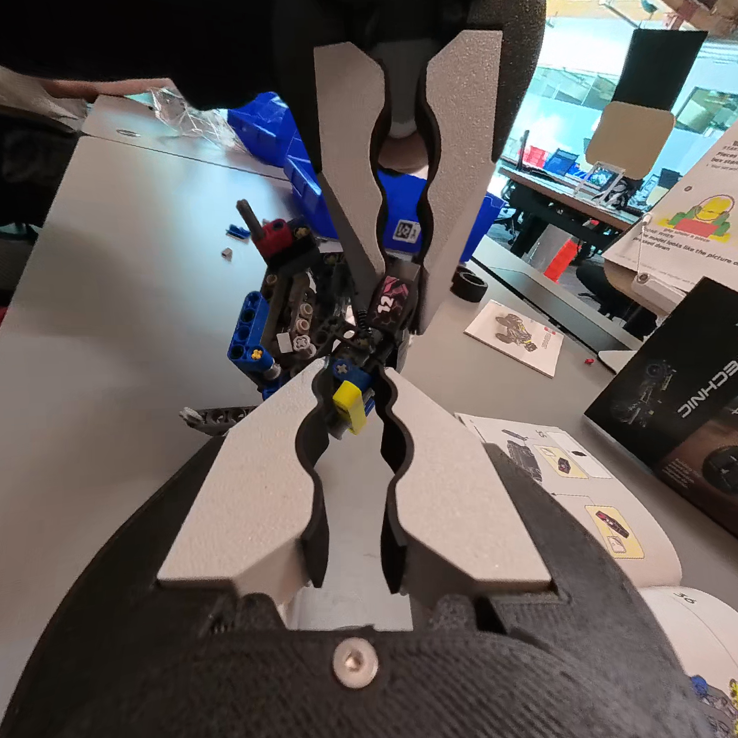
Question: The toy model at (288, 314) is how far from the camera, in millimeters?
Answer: about 160 millimeters

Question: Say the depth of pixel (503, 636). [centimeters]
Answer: about 5.1 centimeters

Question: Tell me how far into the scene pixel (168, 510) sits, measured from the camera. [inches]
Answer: about 2.8 inches

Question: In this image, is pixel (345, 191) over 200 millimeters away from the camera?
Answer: nope

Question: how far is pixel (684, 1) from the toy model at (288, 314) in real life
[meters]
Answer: about 7.909 meters

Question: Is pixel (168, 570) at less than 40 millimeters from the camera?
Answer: nope

